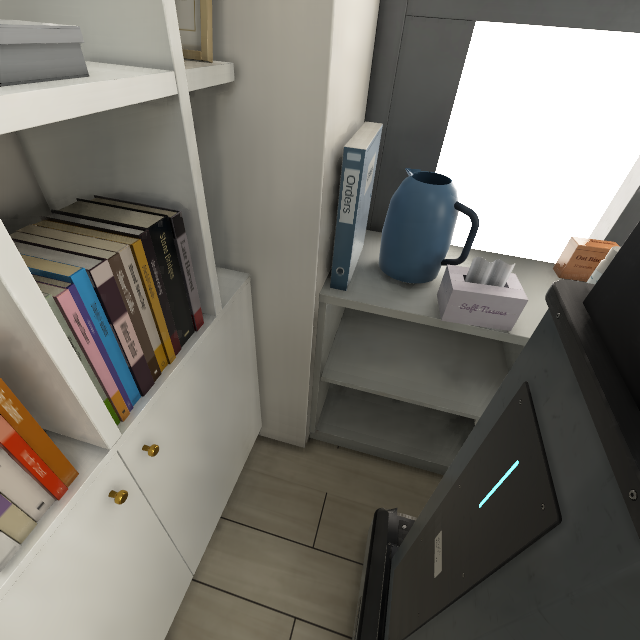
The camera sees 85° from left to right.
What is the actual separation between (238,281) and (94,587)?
0.559 metres

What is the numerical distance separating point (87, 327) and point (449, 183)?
0.758 meters

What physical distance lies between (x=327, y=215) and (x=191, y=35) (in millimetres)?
359

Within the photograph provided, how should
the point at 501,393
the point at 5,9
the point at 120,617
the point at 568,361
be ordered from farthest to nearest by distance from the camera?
the point at 120,617 → the point at 5,9 → the point at 501,393 → the point at 568,361

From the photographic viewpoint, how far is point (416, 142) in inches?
36.43

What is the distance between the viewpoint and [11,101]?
10.40 inches

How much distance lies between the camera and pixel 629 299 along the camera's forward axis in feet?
0.748

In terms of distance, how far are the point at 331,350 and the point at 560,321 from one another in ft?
2.772

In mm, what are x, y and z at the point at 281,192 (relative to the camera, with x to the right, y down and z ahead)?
(-73, -242, 658)

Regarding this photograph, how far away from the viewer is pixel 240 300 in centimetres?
77.6

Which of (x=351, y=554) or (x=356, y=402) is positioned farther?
(x=356, y=402)

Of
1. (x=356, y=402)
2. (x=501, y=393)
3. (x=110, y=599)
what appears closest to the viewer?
(x=501, y=393)

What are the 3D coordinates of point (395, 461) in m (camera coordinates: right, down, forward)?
(0.262, 0.491, 1.206)

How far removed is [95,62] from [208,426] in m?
0.642

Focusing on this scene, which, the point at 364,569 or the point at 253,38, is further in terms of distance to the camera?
the point at 364,569

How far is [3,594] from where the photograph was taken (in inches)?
13.77

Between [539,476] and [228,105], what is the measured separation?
0.662m

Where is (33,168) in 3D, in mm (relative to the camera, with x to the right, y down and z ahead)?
(-471, -249, 571)

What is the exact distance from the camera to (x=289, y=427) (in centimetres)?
116.5

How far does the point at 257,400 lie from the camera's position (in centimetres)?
107.7

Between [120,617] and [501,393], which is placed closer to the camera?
[501,393]

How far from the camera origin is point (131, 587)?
0.589 metres

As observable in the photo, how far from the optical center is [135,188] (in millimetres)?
543
